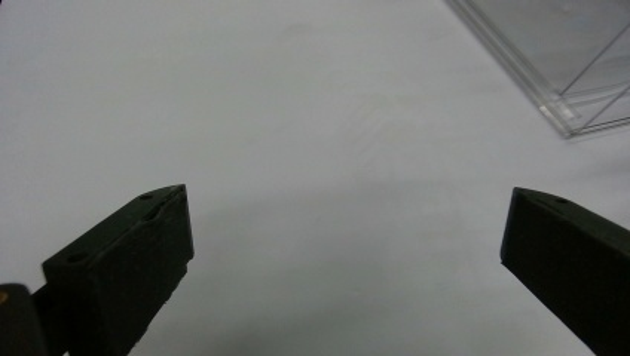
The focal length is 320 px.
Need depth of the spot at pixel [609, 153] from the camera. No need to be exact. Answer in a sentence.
The spot at pixel [609, 153] lies at roughly 17 cm from the camera.

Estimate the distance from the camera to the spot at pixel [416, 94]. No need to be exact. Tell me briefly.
The depth of the spot at pixel [416, 94] is 19 cm.

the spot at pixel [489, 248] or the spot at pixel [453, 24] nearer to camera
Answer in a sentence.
For the spot at pixel [489, 248] versus the spot at pixel [453, 24], closer to the camera is the spot at pixel [489, 248].

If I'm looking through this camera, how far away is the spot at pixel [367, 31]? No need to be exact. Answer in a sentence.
The scene depth at the spot at pixel [367, 31] is 21 cm.

